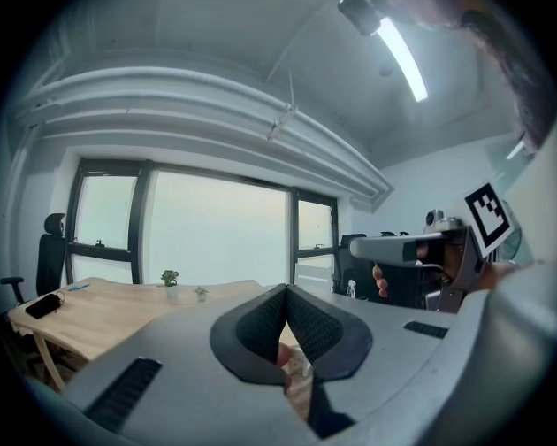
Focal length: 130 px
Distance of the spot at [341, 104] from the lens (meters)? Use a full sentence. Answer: In this image, the depth of the spot at [341, 104] is roughly 1.65m.
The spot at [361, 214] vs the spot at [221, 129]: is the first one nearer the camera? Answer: no
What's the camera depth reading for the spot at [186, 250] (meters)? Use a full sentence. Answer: The camera is separated from the spot at [186, 250] by 1.15m.
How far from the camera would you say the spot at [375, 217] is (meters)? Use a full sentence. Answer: The distance from the camera to the spot at [375, 217] is 2.37m.
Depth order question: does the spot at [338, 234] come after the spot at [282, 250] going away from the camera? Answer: yes
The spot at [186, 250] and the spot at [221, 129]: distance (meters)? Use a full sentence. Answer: The spot at [186, 250] and the spot at [221, 129] are 1.18m apart.
